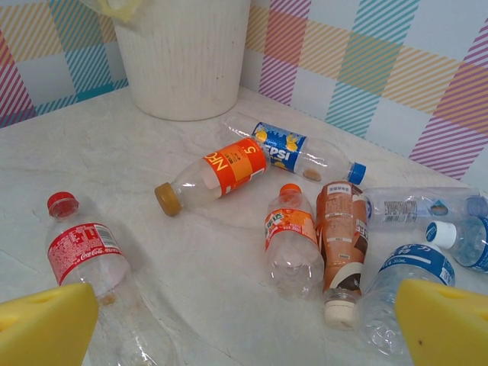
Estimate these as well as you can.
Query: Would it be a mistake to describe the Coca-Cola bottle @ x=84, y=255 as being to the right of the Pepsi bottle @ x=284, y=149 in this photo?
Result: Yes.
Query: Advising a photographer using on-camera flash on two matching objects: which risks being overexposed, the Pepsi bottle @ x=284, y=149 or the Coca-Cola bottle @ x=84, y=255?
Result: The Coca-Cola bottle.
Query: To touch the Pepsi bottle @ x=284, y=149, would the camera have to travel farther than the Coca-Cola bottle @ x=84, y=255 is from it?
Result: Yes.
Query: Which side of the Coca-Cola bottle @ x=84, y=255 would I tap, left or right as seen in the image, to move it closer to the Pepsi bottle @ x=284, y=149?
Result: Left.
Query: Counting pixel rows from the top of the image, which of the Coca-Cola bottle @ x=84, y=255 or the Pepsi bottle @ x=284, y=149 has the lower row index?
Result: The Pepsi bottle.
